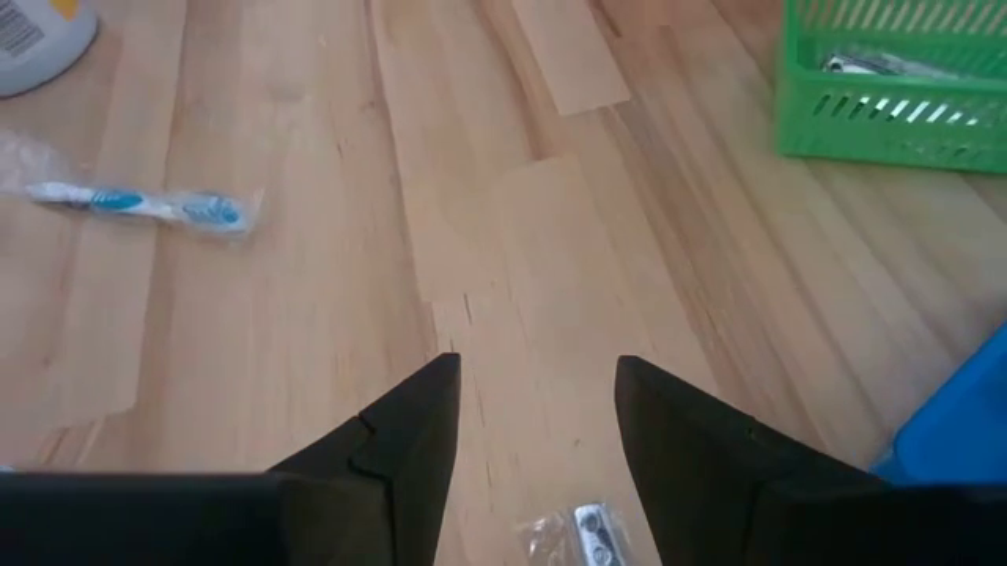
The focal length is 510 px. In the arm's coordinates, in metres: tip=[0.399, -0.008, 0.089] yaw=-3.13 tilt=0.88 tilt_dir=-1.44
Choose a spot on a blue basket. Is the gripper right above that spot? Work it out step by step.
Blue basket: at (960, 461)
Spot straight below the gripper: (566, 460)
Gap right in the picture: about 0.136 m
Gap up in the picture: about -0.004 m
Picture right, in the arm's axes = (cos(yaw), sin(yaw)) = (cos(-3.13), sin(-3.13)) = (-1.000, -0.012)
Picture up, in the arm's axes = (-sin(yaw), cos(yaw)) = (0.012, -1.000)
Move = gap right * picture right + gap up * picture up = 0.136 * (-1.000, -0.012) + (-0.004) * (0.012, -1.000) = (-0.136, 0.002) m
New position = tip + move = (0.399, -0.008) + (-0.136, 0.002) = (0.263, -0.006) m
Distance to move = sqrt((-0.136)^2 + 0.002^2) = 0.136 m
Lined up (within 0.02 m)? 0.136 >= 0.02, so no
